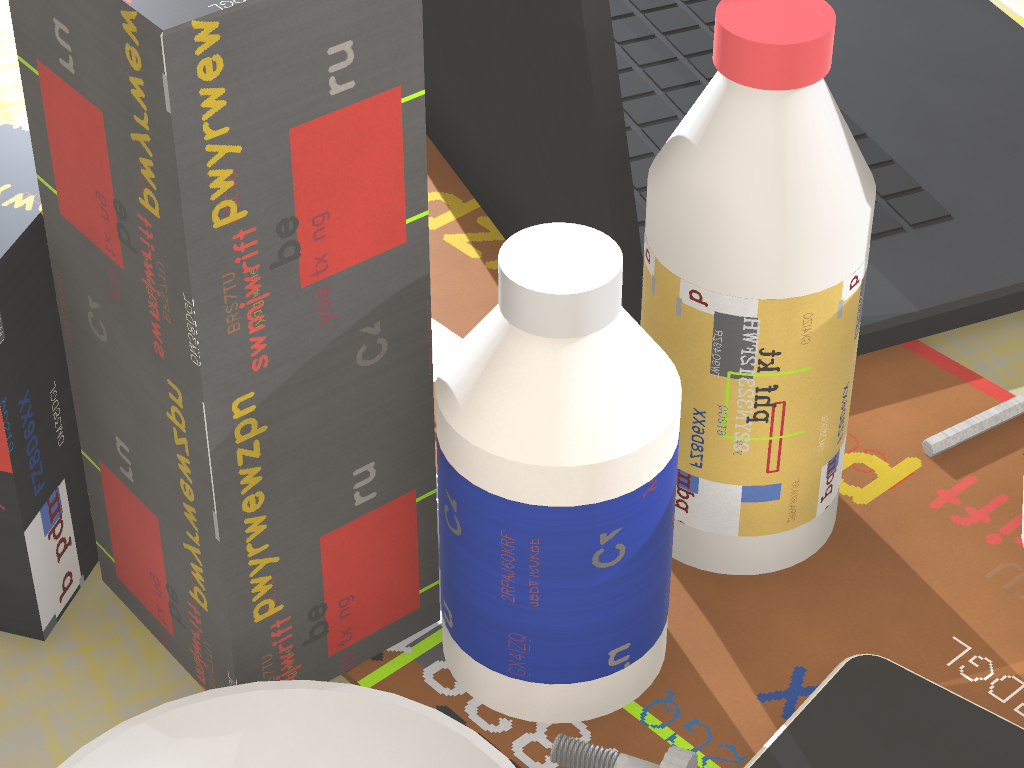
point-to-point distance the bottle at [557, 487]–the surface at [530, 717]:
0.08 meters
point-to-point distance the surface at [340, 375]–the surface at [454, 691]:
0.11 meters
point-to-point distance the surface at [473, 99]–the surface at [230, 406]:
0.24 meters
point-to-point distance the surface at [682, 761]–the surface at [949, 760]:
0.07 meters
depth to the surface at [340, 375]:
0.53 meters
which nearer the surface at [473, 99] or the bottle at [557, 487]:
the bottle at [557, 487]
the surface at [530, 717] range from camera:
0.57 meters
